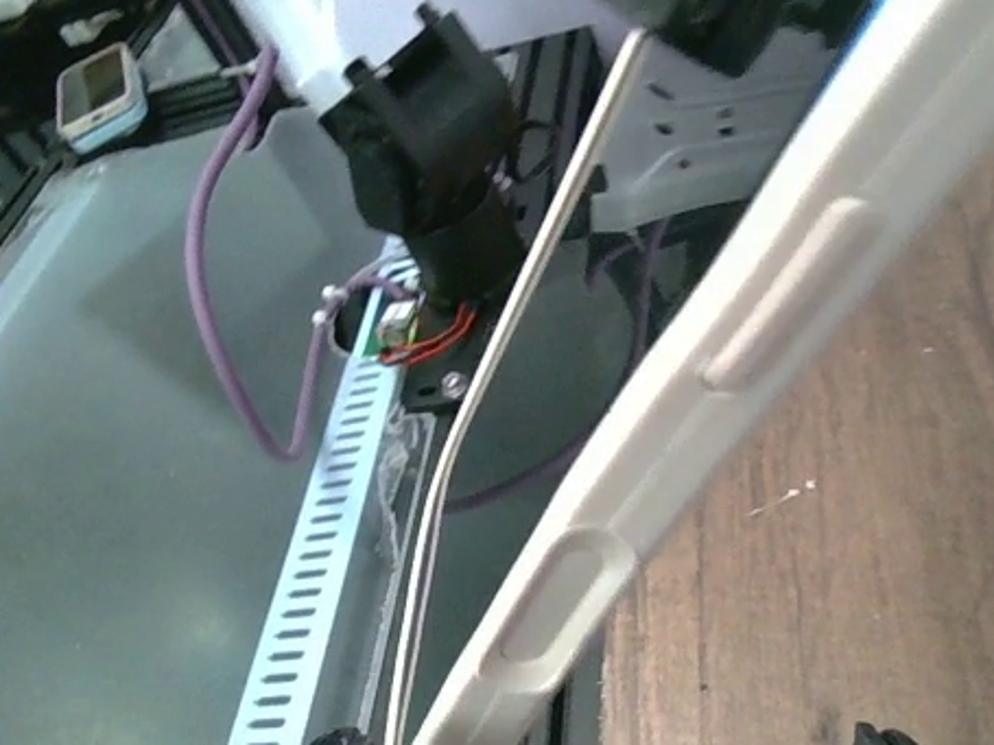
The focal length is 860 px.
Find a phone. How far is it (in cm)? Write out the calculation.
Position in the image: (103, 103)
Edges: (57, 119), (142, 79)
Apparent size = √((142 − 57)² + (119 − 79)²) = 94 px
Actual size ≈ 8.8 cm
Depth = focal length × actual size ÷ apparent size = 860 × 8.8 ÷ 94 = 80.5 cm
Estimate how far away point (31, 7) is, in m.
1.116
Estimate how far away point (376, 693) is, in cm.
37.6
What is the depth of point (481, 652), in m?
0.089
